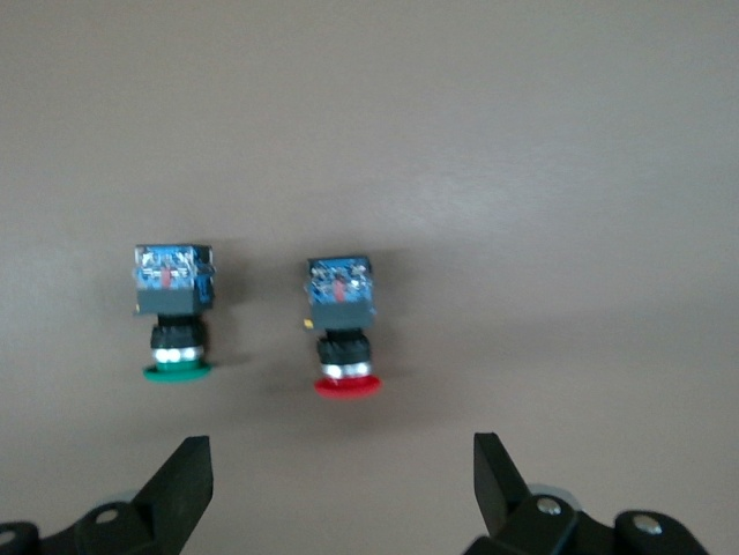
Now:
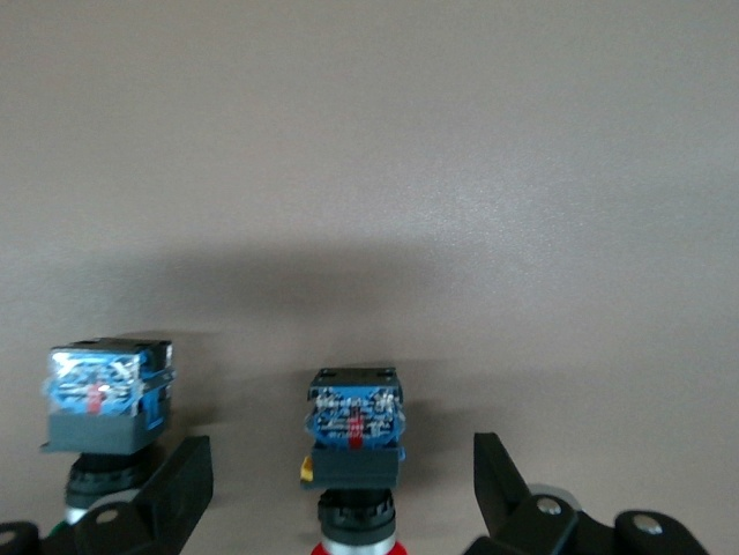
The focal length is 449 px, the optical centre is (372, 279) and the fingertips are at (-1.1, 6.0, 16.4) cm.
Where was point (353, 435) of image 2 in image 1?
[337, 292]
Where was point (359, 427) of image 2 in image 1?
[341, 286]
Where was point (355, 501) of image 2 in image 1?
[340, 338]
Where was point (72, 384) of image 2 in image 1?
[151, 267]
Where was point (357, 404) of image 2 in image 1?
[338, 271]
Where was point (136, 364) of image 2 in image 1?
[191, 254]
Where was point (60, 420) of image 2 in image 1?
[144, 293]
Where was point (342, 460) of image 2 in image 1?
[330, 309]
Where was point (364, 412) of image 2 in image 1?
[343, 276]
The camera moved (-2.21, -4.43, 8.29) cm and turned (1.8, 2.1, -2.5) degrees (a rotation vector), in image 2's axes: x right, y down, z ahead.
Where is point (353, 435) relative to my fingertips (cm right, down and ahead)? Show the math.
In image 1: (337, 292)
Lens distortion: small
With the camera's turn undone = (337, 292) rotated by (-1.8, -2.1, 2.5) degrees = (319, 304)
Disparity in y = 304 − 435 = -131 px
Pixels from centre = 304 − 279 = 25 px
Depth = (focal length × move down − pixels from centre × move ahead) ÷ disparity = (449 × (-4.43) − 25 × 8.29) ÷ (-131) = (-1989.07 − 207.25) ÷ (-131) = -2196.32 ÷ (-131) = 16.8 cm
Right of the camera = (x − centre x) × depth ÷ focal length = (353 − 372) × 16.8 ÷ 449 = -0.7 cm
Down from the camera = (y − centre y) × depth ÷ focal length = (435 − 279) × 16.8 ÷ 449 = 5.8 cm
From the fingertips = (right, down, depth) − fingertips = (-0.7, 5.8, 16.8) − (-1.1, 6.0, 16.4) = (0.4, -0.2, 0.4) cm
Between the fingers? yes
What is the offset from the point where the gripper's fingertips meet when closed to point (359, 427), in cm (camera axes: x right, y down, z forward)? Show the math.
In image 1: (341, 286)
Lens distortion: small
With the camera's turn undone = (341, 286) rotated by (-1.8, -2.1, 2.5) degrees = (324, 298)
Disparity in y = 298 − 427 = -129 px
Pixels from centre = 298 − 279 = 19 px
Depth = (focal length × move down − pixels from centre × move ahead) ÷ disparity = (449 × (-4.43) − 19 × 8.29) ÷ (-129) = (-1989.07 − 157.51) ÷ (-129) = -2146.58 ÷ (-129) = 16.6 cm
Right of the camera = (x − centre x) × depth ÷ focal length = (359 − 372) × 16.6 ÷ 449 = -0.5 cm
Down from the camera = (y − centre y) × depth ÷ focal length = (427 − 279) × 16.6 ÷ 449 = 5.5 cm
From the fingertips = (right, down, depth) − fingertips = (-0.5, 5.5, 16.6) − (-1.1, 6.0, 16.4) = (0.6, -0.5, 0.2) cm
Between the fingers? yes
